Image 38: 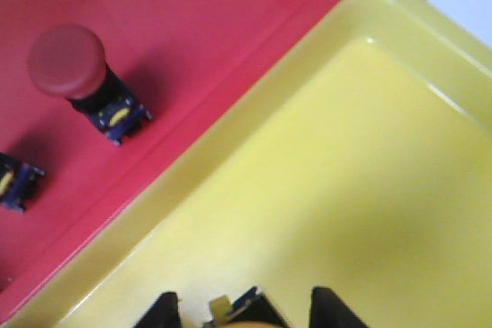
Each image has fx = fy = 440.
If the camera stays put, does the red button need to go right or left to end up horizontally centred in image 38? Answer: right
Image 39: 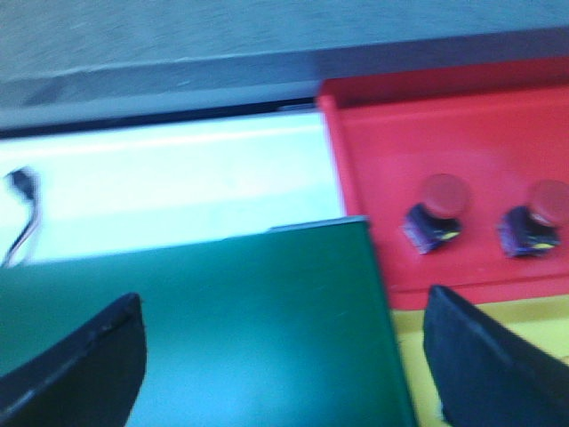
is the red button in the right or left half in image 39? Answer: right
